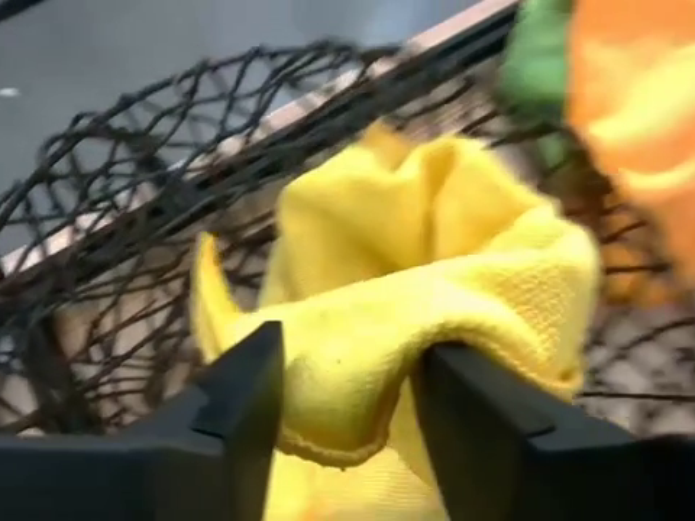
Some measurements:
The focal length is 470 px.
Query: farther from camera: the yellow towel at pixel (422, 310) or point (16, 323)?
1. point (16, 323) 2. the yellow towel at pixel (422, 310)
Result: 1
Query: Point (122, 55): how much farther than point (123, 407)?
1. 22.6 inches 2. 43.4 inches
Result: 2
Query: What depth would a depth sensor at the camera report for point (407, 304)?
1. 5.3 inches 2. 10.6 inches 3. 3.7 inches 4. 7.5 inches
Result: 3
